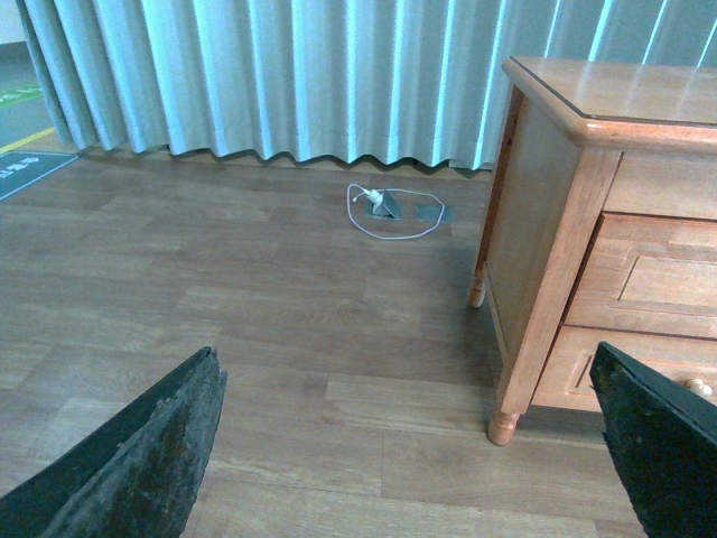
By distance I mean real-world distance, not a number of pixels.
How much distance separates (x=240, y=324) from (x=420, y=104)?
1.120m

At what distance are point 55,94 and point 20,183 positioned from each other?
395mm

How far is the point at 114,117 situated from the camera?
1748 millimetres

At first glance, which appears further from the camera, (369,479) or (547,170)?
(369,479)

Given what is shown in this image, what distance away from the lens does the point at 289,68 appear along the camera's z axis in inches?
61.66

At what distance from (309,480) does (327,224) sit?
0.835 metres

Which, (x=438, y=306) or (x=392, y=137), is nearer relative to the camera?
(x=438, y=306)

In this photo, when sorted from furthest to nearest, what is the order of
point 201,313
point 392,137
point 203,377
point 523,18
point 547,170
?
point 392,137, point 523,18, point 201,313, point 547,170, point 203,377

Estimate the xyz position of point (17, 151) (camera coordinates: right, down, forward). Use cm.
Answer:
(-139.9, -50.7, 181.5)

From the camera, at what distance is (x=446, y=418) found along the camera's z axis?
0.758 m

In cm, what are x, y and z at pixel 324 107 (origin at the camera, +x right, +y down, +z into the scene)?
(-12.8, -63.0, 166.9)

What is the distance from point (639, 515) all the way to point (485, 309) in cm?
96.6

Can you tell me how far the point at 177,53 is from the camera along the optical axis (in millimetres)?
1581

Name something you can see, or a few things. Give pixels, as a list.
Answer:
- white cord [402,238]

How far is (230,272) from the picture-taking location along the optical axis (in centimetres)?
111.5

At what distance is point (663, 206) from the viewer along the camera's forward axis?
0.447 metres

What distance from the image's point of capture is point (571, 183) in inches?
17.48

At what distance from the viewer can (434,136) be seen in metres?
1.678
